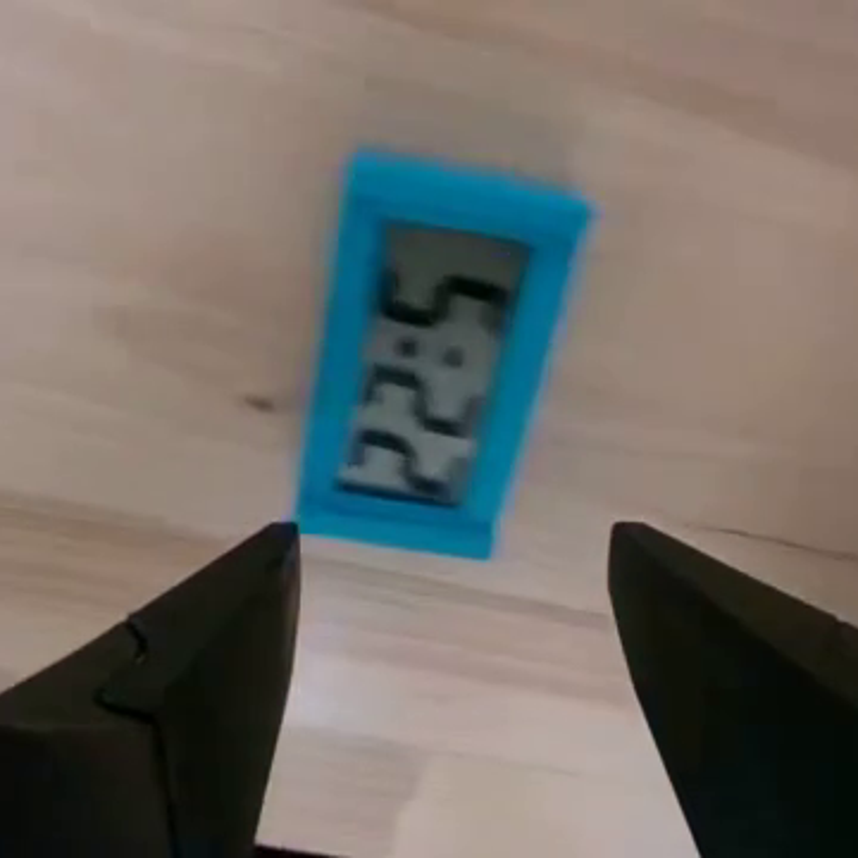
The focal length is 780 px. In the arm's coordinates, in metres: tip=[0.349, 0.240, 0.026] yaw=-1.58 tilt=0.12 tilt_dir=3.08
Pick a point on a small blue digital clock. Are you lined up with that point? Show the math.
Small blue digital clock: at (439, 392)
Where the gripper would land: (456, 464)
Error right in the image ≈ -0.003 m
Error up in the image ≈ 0.013 m
Image right, in the arm's axes = (cos(yaw), sin(yaw)) = (cos(-1.58), sin(-1.58)) = (-0.009, -1.000)
Image up, in the arm's axes = (-sin(yaw), cos(yaw)) = (1.000, -0.009)
Move = error right × image right + error up × image up = -0.003 × (-0.009, -1.000) + 0.013 × (1.000, -0.009) = (0.013, 0.003) m
New position = tip + move = (0.349, 0.240) + (0.013, 0.003) = (0.362, 0.243) m
Distance to move = √(0.013² + 0.003²) = 0.013 m
Lined up (within 0.02 m)? 0.013 < 0.02, so yes
